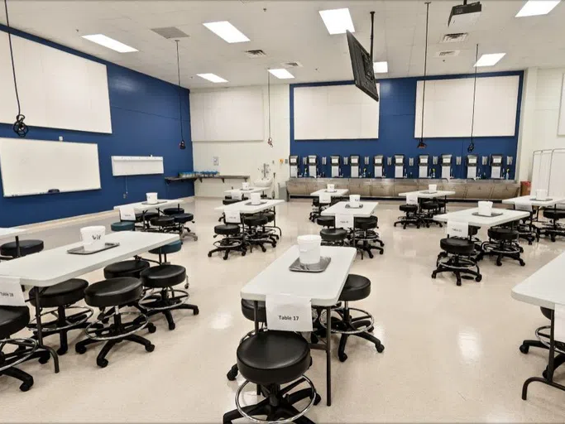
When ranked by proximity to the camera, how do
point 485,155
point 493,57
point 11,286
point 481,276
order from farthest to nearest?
point 485,155
point 493,57
point 481,276
point 11,286

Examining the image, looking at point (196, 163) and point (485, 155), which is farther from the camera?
point (196, 163)

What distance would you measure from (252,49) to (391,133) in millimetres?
5397

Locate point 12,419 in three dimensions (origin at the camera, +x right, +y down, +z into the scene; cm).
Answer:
(-150, 117, 224)

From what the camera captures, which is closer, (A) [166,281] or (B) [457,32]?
(A) [166,281]

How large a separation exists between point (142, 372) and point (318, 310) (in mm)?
1300

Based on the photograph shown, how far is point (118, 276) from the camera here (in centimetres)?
346

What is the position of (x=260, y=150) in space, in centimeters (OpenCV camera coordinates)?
(-69, -210, 1291)

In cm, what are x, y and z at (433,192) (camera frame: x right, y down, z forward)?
(329, -42, 790)

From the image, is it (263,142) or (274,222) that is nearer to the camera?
(274,222)

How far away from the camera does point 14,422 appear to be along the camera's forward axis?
2.21 m

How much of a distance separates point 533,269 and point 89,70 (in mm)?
9706

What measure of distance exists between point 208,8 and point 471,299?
5730 mm

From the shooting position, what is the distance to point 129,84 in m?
10.4

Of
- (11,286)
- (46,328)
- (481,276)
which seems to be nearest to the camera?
(11,286)

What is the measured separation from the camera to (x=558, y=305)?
175cm

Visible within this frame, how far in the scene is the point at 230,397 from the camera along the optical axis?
2.31 metres

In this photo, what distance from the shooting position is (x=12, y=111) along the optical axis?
7.57 metres

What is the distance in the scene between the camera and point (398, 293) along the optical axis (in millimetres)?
3917

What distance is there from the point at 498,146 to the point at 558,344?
32.2 feet

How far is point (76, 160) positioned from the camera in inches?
355

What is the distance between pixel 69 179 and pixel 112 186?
1.40m

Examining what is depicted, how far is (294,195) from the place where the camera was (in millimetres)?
12734
